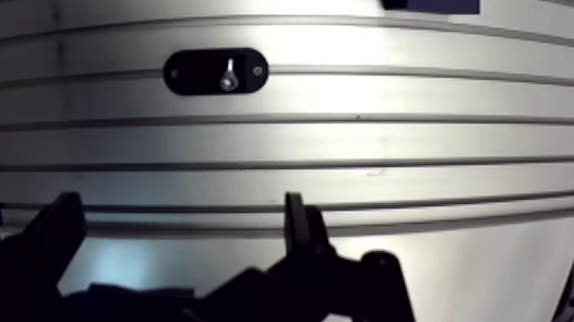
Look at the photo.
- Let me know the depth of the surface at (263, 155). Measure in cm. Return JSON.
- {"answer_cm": 43.8}
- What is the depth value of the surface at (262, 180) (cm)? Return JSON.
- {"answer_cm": 44.6}
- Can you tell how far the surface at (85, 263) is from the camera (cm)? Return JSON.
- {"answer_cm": 45.3}
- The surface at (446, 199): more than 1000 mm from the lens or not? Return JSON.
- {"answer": false}
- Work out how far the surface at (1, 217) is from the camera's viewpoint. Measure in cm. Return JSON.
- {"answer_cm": 43.8}
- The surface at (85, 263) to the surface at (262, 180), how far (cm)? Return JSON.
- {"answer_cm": 23.9}
